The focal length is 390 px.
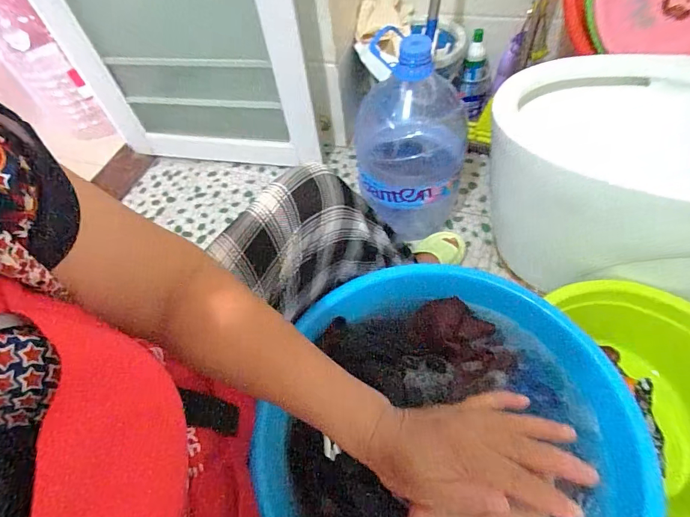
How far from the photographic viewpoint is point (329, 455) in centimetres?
46.0

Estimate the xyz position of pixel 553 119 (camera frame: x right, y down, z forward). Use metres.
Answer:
(0.443, -0.294, 0.821)

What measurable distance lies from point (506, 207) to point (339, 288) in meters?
0.430

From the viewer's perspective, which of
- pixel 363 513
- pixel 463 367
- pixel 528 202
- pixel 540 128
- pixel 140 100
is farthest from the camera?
pixel 140 100

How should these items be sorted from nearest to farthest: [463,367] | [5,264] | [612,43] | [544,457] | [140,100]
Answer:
[5,264] < [544,457] < [463,367] < [612,43] < [140,100]

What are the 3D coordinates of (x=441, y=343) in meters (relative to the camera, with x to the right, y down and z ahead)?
(0.135, 0.119, 0.543)

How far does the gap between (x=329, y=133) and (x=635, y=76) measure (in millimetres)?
793

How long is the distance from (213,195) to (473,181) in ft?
2.561

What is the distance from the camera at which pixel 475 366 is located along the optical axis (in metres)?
0.521

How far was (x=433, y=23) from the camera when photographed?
0.909m

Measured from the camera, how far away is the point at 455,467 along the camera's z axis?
27.7 cm

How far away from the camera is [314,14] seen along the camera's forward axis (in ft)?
3.304

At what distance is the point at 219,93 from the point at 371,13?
494 mm

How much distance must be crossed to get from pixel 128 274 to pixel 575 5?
1.106m

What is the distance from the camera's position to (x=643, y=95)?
2.461 feet

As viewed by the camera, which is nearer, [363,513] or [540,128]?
[363,513]

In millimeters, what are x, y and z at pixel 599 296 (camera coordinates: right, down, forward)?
(475, 70, 722)

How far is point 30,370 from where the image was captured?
0.165 m

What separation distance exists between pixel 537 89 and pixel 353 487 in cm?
74.8

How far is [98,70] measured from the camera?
109.1cm

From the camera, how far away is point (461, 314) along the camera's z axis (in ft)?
1.853

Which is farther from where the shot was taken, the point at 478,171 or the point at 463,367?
the point at 478,171

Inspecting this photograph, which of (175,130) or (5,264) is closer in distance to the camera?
(5,264)
